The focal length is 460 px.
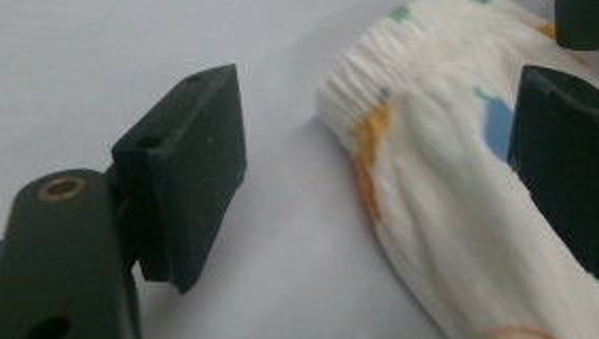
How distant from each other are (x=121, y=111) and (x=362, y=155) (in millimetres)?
68

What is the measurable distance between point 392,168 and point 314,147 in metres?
0.028

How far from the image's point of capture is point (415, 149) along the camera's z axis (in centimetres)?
12.5

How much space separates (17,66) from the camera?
129mm

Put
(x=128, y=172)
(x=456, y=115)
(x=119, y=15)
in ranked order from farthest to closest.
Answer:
1. (x=119, y=15)
2. (x=456, y=115)
3. (x=128, y=172)

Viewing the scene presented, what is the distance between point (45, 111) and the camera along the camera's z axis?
12.6cm

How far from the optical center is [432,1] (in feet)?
0.473

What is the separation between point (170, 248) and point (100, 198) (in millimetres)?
14

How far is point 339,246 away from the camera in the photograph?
0.134 metres

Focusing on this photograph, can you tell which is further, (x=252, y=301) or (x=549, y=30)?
(x=549, y=30)

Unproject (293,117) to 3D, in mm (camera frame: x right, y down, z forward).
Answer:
(-2, -17, 146)

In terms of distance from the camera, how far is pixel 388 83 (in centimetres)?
12.8

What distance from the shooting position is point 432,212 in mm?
122

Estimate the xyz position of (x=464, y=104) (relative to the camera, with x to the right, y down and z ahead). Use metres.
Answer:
(0.045, -0.018, 0.121)

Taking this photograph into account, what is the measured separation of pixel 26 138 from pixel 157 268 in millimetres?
67

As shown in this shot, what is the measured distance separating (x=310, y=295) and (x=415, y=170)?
0.146 ft

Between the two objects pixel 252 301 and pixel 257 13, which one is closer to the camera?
pixel 252 301

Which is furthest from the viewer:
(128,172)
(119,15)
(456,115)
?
(119,15)

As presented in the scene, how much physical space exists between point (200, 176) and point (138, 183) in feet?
0.043

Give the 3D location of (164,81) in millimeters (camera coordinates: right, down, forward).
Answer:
(-39, -26, 138)

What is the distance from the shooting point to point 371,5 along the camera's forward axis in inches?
6.85

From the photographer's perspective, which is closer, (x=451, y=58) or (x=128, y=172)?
(x=128, y=172)

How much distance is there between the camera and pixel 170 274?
80mm
